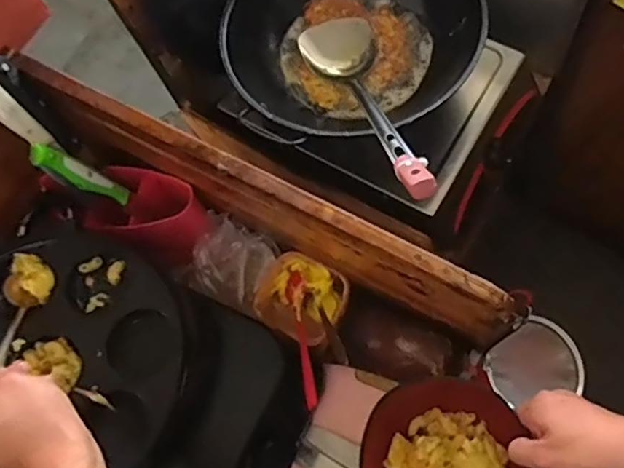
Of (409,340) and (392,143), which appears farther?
(409,340)

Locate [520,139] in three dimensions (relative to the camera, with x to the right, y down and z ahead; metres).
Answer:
(0.455, -0.206, 1.197)

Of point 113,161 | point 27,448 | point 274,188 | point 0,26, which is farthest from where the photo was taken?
point 113,161

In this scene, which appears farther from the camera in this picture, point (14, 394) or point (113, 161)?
point (113, 161)

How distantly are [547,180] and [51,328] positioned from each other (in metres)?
1.021

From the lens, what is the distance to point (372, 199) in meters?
0.739

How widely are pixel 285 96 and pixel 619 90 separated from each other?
62.5cm

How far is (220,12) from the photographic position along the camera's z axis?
71.9 cm

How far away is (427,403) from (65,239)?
41.6 cm

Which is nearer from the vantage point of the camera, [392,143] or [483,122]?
[392,143]

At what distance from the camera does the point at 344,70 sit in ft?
2.397

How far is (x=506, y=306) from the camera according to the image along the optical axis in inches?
18.64

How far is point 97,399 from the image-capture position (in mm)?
585

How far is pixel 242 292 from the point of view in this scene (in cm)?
72.0

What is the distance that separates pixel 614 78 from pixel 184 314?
81.1 cm

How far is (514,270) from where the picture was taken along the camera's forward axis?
119.4 cm

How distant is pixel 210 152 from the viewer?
556 mm

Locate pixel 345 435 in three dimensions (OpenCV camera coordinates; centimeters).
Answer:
(4.3, 24.5, 70.0)

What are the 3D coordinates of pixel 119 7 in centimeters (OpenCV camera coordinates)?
(-19.5, -23.4, 62.8)

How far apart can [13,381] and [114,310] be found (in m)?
0.161

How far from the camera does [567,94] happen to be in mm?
1029

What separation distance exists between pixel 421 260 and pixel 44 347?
15.39 inches

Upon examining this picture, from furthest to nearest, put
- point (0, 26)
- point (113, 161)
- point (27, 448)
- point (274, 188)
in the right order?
1. point (113, 161)
2. point (0, 26)
3. point (274, 188)
4. point (27, 448)
